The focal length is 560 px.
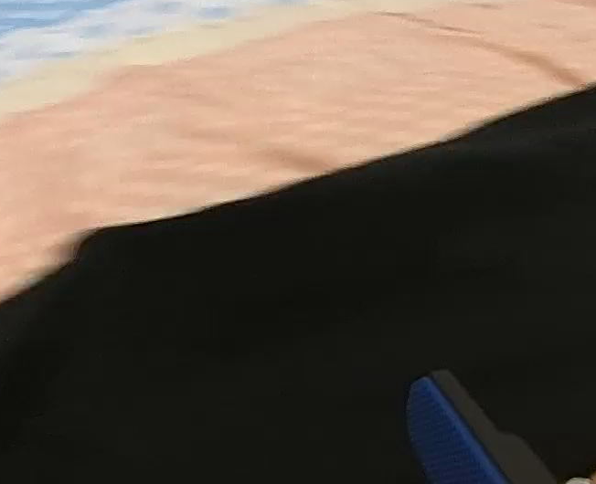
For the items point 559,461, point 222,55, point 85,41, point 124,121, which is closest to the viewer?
point 559,461

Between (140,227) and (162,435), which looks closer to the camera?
(162,435)

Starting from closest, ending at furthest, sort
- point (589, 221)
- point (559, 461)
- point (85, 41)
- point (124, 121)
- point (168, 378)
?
1. point (559, 461)
2. point (168, 378)
3. point (589, 221)
4. point (124, 121)
5. point (85, 41)

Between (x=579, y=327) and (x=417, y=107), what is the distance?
159 millimetres

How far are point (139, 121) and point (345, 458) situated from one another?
0.248 meters

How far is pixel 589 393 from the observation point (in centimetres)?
16.7

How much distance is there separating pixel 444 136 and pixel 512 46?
0.151 m

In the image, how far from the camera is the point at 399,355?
0.182 metres

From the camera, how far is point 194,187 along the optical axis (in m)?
0.264

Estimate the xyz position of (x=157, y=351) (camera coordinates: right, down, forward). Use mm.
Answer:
(-48, 38, 188)

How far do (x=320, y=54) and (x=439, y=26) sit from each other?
0.113 m

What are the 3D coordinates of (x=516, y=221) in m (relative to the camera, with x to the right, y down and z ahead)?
(0.090, -0.007, 0.216)

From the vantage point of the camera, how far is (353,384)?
17.6 cm

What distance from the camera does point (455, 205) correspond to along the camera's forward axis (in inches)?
8.77

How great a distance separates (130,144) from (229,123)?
5.9 centimetres

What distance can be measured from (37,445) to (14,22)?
1.839 ft

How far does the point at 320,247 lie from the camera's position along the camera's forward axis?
21.3cm

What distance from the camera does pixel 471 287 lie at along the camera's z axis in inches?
7.77

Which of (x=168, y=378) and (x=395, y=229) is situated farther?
(x=395, y=229)

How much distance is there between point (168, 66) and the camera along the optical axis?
396 mm

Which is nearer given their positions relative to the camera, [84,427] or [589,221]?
[84,427]

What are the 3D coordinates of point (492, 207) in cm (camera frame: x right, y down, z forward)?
(8.0, -1.3, 22.1)

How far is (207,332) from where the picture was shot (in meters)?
0.192
